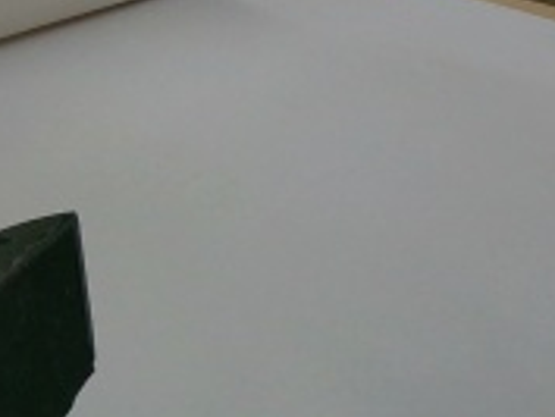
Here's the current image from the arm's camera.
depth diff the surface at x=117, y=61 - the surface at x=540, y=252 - 5.3 inches.
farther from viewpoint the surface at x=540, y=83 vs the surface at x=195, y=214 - The surface at x=540, y=83.
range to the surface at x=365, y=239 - 9.6 inches.
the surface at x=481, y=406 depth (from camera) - 7.2 inches.
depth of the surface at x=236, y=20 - 16.9 inches.
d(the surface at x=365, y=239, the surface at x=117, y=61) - 7.7 inches.
